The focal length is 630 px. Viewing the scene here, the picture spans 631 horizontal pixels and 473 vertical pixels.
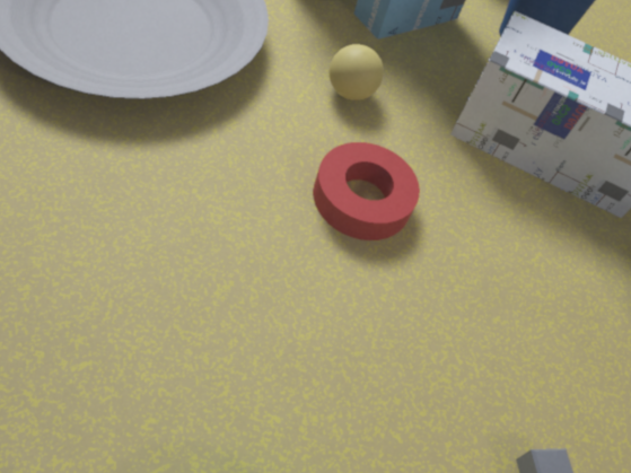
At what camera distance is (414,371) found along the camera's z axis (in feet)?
1.149

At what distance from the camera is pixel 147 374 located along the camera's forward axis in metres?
0.320

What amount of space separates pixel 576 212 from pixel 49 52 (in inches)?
15.00

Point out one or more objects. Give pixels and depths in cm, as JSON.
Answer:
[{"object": "plate", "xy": [123, 11], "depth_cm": 46.6}, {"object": "ball", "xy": [356, 72], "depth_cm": 43.5}]

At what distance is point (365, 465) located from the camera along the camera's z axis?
0.316 metres

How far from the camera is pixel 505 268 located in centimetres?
40.4

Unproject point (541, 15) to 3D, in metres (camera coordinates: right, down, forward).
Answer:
(0.185, -0.181, 0.506)

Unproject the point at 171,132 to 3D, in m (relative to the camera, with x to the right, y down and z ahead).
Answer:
(-0.095, -0.069, 0.413)

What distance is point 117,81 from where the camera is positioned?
0.416 meters

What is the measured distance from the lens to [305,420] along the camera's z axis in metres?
0.323

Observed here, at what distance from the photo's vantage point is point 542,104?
1.356 ft

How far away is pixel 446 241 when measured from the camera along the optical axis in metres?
0.407
